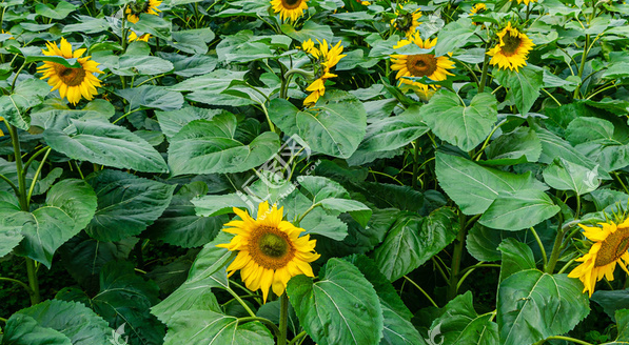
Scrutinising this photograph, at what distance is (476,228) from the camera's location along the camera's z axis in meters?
2.12

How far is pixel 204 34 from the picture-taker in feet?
12.8

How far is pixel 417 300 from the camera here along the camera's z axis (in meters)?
2.68

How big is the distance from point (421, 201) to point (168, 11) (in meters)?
2.91

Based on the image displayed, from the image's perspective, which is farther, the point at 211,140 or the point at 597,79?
the point at 597,79

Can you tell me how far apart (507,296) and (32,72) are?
2955mm

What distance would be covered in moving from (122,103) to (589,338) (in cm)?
250

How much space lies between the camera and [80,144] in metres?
1.88

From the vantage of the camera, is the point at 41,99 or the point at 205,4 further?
the point at 205,4

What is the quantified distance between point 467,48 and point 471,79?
20cm

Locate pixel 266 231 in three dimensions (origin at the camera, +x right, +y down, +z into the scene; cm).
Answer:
(-12, 15, 143)

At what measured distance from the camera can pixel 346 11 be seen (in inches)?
179

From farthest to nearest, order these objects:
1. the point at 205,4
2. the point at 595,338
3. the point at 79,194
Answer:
the point at 205,4 → the point at 595,338 → the point at 79,194

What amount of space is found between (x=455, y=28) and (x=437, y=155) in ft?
2.25

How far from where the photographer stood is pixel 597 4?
14.7ft

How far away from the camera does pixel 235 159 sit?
1.96 meters

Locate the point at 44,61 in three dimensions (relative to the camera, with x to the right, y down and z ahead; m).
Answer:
(-1.19, -0.49, 2.43)

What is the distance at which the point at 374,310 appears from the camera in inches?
58.5

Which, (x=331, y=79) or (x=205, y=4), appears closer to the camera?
(x=331, y=79)

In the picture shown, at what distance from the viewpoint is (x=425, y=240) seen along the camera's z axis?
2053 millimetres

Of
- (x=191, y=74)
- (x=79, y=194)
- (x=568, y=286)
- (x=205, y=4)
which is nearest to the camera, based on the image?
(x=568, y=286)

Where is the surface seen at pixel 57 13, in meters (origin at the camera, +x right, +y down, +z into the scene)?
(-1.85, -1.15, 3.98)

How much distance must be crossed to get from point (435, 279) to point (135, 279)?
4.71ft
